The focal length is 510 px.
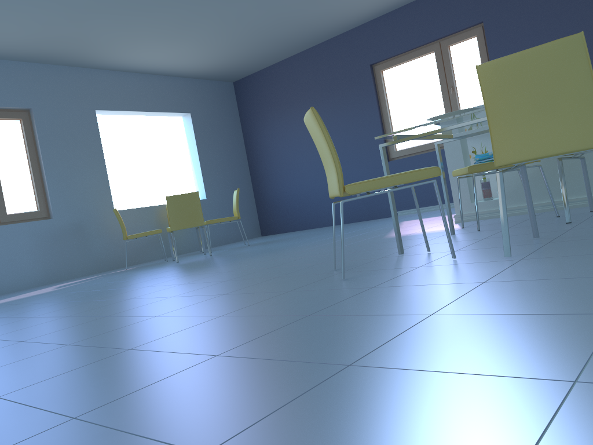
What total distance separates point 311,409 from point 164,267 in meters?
4.34

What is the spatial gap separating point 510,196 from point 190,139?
201 inches

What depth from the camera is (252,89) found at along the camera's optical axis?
7938mm

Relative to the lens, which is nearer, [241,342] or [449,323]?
[449,323]

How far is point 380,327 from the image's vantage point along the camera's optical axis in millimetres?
1208

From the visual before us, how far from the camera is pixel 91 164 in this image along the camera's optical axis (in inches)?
245

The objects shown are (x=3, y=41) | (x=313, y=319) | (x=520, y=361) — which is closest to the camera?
(x=520, y=361)

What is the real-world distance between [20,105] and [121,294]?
369cm

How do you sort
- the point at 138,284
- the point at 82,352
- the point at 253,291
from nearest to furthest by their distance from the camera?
the point at 82,352 → the point at 253,291 → the point at 138,284

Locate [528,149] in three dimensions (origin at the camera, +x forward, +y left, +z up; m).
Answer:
(1.79, -0.81, 0.26)

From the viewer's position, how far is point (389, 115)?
6.56 meters

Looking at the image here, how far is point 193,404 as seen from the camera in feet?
3.01

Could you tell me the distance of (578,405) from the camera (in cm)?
65

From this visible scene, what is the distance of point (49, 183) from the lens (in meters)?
5.81

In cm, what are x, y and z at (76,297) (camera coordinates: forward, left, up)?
(345, 148, -50)

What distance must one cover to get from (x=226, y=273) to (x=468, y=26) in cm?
425

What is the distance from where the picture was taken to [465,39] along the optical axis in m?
5.80

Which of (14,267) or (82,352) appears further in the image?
(14,267)

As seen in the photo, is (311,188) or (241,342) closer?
(241,342)

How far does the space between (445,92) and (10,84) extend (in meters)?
4.90

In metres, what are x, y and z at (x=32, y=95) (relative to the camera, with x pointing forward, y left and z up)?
(5.79, 2.98, 1.43)

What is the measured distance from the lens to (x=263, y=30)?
6.15 meters

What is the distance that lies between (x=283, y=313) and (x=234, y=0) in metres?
4.42
